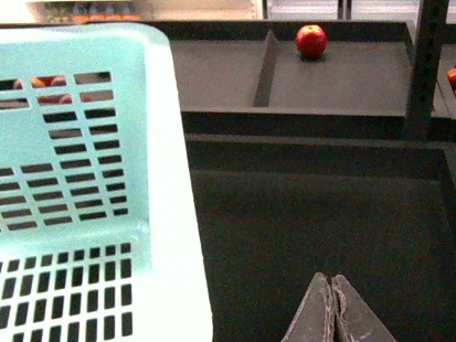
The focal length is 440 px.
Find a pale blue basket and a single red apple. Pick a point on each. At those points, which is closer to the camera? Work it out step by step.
Pale blue basket: pixel (73, 86), depth ≈ 31.9 cm
Single red apple: pixel (313, 40), depth ≈ 135.7 cm
Compare the depths: 31.9 < 135.7
Answer: pale blue basket
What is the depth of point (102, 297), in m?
0.367
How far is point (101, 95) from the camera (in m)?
0.339
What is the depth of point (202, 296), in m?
0.168
